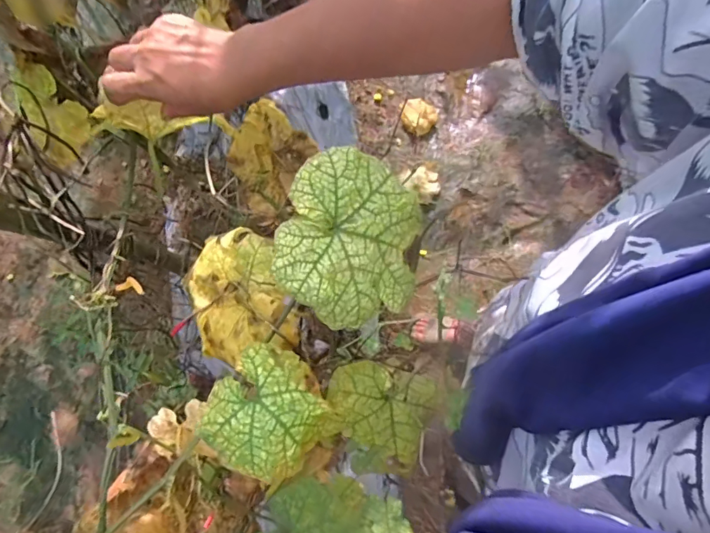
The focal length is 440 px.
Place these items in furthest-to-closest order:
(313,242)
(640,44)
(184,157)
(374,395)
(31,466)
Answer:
(31,466), (184,157), (374,395), (313,242), (640,44)

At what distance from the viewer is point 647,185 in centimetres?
25.1

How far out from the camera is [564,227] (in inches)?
54.61

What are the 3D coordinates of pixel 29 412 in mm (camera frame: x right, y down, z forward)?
(-984, 441, 1328)

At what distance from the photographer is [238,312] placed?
408 mm

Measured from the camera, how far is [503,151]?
144.8 centimetres

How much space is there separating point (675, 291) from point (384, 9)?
27.7 centimetres

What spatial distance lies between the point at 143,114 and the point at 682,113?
1.451 feet

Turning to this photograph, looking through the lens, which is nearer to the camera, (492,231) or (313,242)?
(313,242)

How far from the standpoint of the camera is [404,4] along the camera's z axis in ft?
1.058

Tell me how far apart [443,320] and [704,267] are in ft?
3.886

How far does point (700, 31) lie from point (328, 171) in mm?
212

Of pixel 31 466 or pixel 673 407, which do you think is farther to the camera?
pixel 31 466

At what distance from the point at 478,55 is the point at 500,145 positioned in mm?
1202

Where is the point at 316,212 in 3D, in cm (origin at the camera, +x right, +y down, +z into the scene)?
(-2.6, -3.7, 29.9)

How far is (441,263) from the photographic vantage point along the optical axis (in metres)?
1.379

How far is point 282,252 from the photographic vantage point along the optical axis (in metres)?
0.287

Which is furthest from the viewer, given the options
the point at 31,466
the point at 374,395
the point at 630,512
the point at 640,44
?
the point at 31,466

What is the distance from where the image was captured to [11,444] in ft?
4.311

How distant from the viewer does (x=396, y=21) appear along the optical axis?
33.3 centimetres

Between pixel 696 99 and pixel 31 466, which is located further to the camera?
pixel 31 466

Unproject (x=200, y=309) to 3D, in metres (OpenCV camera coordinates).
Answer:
(-0.152, 0.042, 0.434)

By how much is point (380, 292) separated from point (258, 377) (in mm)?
105
